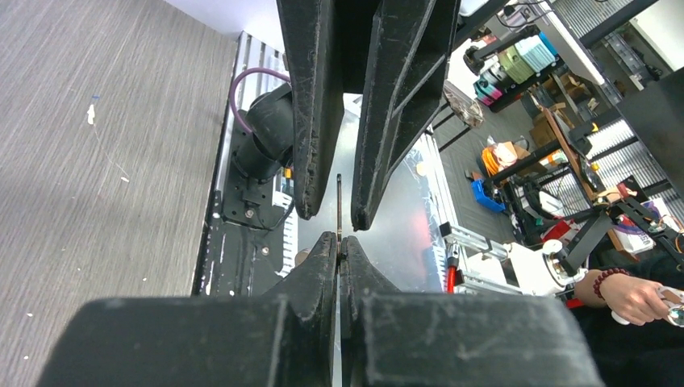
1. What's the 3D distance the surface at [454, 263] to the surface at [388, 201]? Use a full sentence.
The distance from the surface at [454, 263] to the surface at [388, 201] is 198 millimeters.
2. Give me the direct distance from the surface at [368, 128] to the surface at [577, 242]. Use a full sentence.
The direct distance between the surface at [368, 128] and the surface at [577, 242] works out to 983 millimeters.
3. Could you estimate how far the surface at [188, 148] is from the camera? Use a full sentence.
Seen from the camera, the surface at [188, 148] lies at a depth of 470 millimeters.
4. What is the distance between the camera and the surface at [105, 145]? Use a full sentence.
Along the camera's viewing axis, the surface at [105, 145] is 399 millimeters out.
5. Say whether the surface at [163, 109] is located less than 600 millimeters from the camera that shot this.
Yes
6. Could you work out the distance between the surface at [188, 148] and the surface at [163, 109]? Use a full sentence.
Between the surface at [188, 148] and the surface at [163, 109], the distance is 65 millimeters.
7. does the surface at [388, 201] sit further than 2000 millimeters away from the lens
No
